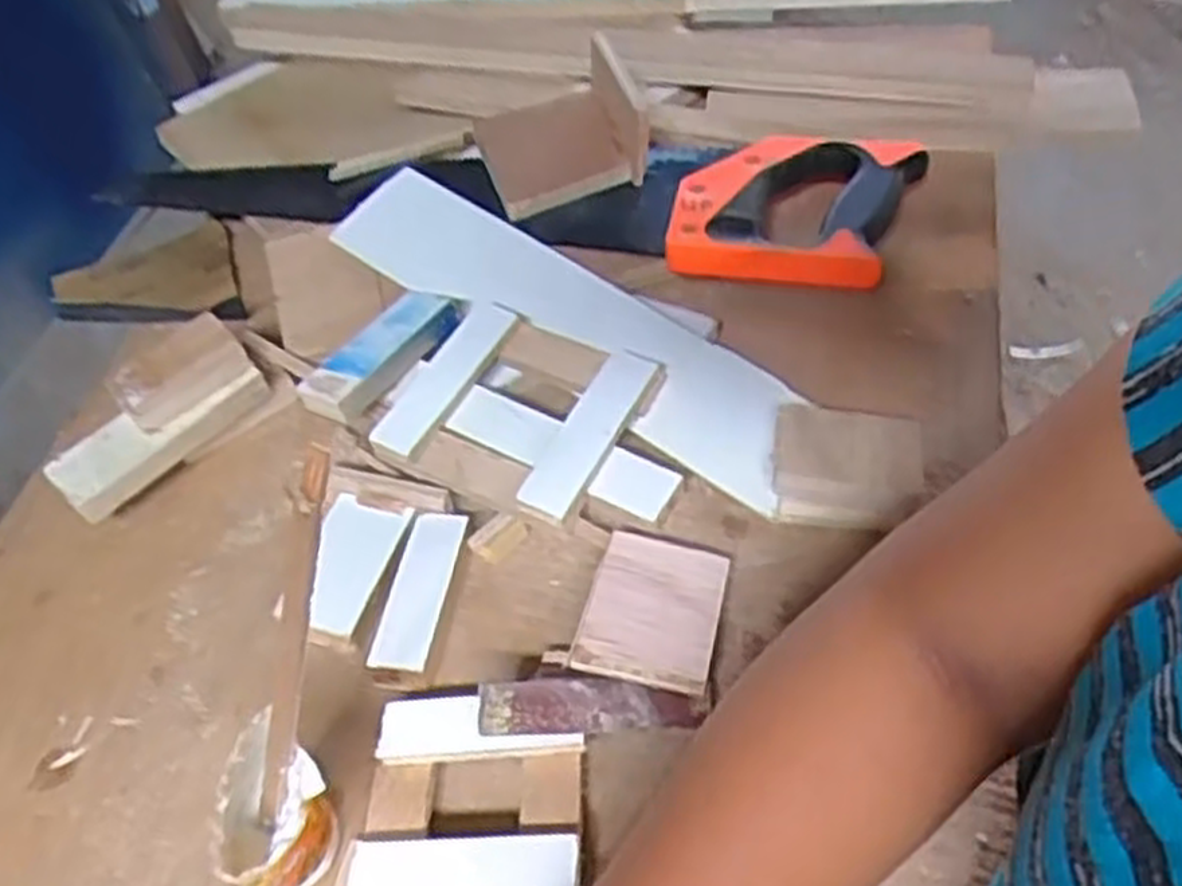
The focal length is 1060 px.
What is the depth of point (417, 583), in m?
0.509
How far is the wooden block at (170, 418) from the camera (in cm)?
58.2
